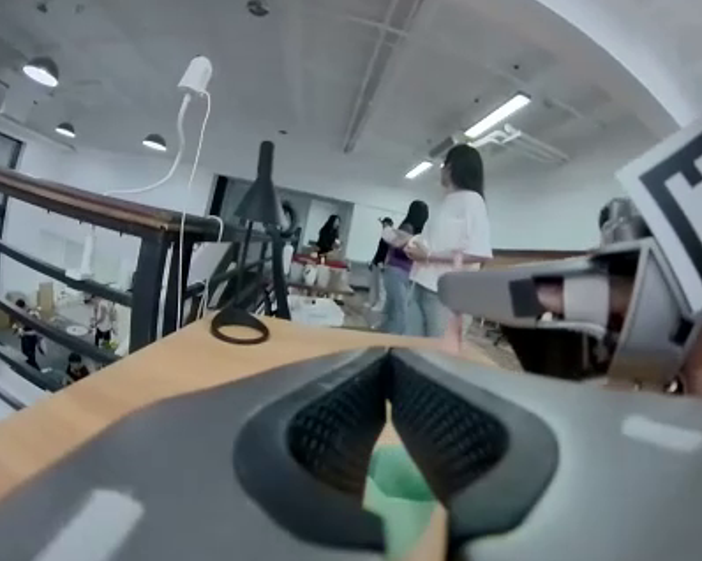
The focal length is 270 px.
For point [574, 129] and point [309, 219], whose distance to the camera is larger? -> Point [309, 219].
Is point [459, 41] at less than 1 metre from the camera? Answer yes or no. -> No.
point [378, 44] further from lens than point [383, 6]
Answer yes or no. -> Yes.
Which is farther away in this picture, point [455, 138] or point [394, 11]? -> Point [455, 138].
